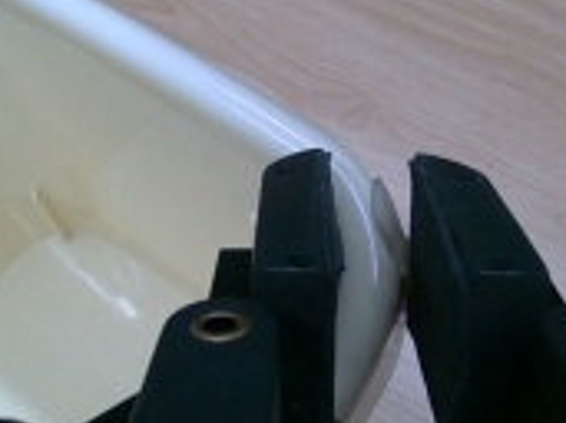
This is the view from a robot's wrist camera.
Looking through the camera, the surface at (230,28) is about 32.7 centimetres away.
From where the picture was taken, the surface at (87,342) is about 26.0 centimetres away.
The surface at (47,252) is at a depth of 27.7 centimetres.
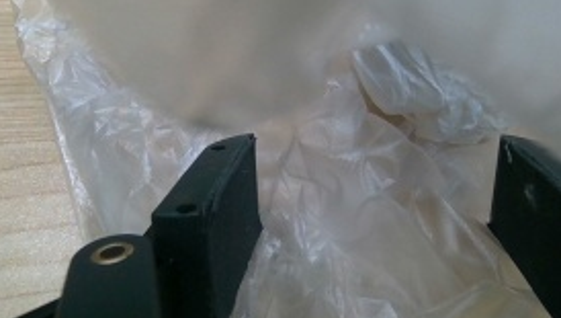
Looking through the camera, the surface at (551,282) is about 7.3 centimetres away.
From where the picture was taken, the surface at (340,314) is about 8.4 centimetres away.
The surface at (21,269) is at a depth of 10.5 centimetres.
